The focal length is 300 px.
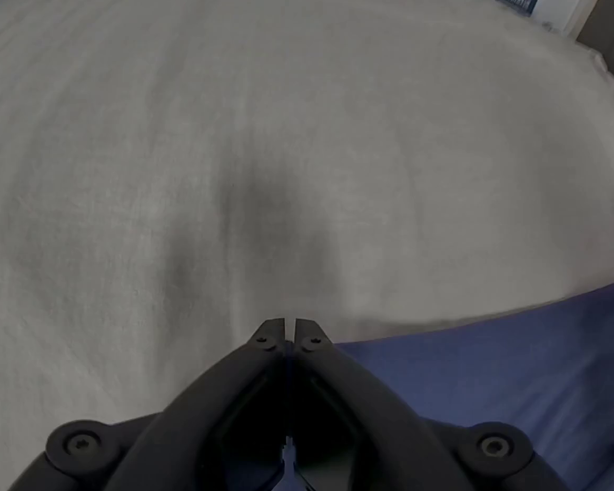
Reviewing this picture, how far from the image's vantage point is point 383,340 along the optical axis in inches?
6.46

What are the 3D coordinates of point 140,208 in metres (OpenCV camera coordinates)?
(-0.105, -0.020, 0.168)

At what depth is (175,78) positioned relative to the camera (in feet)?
0.71

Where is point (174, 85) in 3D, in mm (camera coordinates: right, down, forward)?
(-114, -133, 211)

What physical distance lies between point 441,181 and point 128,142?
24.1 centimetres

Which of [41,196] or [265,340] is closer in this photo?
[265,340]

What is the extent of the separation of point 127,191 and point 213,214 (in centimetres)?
6.3

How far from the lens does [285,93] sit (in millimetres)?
225

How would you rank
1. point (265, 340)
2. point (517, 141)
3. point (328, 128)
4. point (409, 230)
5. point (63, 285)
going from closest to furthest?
point (265, 340) → point (63, 285) → point (409, 230) → point (328, 128) → point (517, 141)

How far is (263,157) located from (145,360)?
0.15 meters

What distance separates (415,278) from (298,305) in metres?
0.08

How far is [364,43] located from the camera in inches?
11.15

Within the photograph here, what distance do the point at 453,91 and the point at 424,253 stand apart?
0.21 metres

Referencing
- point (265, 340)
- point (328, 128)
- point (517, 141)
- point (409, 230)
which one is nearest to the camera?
point (265, 340)

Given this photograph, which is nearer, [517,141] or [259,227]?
[259,227]

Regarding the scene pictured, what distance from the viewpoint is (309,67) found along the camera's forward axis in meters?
0.25

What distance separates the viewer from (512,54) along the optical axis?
0.36 meters

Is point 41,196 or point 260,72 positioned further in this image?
point 260,72

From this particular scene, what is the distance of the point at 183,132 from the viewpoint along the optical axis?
0.19m

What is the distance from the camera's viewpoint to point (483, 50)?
0.34 m

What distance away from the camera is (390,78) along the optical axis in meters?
0.26

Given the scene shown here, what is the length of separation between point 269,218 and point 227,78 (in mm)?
142

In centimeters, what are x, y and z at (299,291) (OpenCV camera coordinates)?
(-0.4, 2.6, 16.7)
